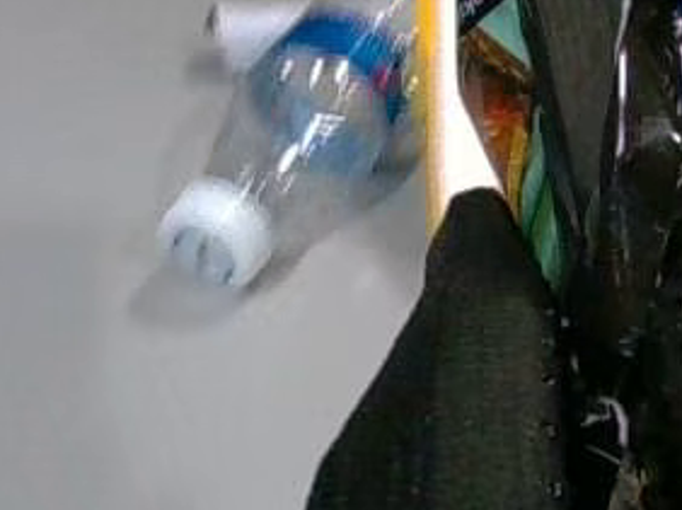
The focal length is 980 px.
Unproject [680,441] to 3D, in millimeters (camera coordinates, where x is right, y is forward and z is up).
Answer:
(22, 62, -12)

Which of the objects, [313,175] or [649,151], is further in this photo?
[313,175]

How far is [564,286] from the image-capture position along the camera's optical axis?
0.072m

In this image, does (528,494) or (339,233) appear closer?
(528,494)

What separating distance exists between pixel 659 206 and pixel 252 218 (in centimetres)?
20.8

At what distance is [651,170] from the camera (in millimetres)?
68

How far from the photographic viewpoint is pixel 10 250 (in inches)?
12.12

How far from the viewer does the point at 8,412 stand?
25.6 centimetres

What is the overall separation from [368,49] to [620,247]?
0.782 ft

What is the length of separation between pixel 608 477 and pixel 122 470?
0.604 feet

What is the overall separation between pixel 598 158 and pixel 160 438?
19.1 centimetres

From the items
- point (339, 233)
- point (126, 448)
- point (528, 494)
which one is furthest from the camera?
point (339, 233)

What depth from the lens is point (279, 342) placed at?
0.267m

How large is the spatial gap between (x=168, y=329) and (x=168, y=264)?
0.093 ft

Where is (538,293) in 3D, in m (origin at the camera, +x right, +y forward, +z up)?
(0.015, 0.072, -0.003)

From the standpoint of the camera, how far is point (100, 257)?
301mm

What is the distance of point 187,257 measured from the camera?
0.907 ft

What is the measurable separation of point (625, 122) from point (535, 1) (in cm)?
2.0

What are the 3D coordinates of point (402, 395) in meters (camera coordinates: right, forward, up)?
(0.004, 0.066, -0.009)

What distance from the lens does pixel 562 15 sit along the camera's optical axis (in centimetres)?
7.9

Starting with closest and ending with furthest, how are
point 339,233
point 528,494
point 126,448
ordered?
1. point 528,494
2. point 126,448
3. point 339,233

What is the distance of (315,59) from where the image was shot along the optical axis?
11.51 inches
